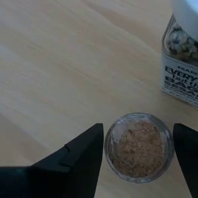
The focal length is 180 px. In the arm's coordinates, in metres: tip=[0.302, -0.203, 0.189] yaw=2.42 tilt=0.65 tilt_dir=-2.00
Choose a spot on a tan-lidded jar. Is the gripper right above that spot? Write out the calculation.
Tan-lidded jar: at (139, 148)
Spot straight below the gripper: (138, 129)
Offset right in the picture ~ 0.003 m
Offset up in the picture ~ -0.011 m
Picture right, in the arm's axes = (cos(yaw), sin(yaw)) = (cos(2.42), sin(2.42)) = (-0.751, 0.661)
Picture up, in the arm's axes = (-sin(yaw), cos(yaw)) = (-0.661, -0.751)
Move = offset right * picture right + offset up * picture up = 0.003 * (-0.751, 0.661) + (-0.011) * (-0.661, -0.751) = (0.005, 0.010) m
Goal = tip + move = (0.302, -0.203) + (0.005, 0.010) = (0.307, -0.193) m
Distance to move = sqrt(0.005**2 + 0.010**2) = 0.011 m
Lined up (within 0.02 m)? 0.011 < 0.02, so yes
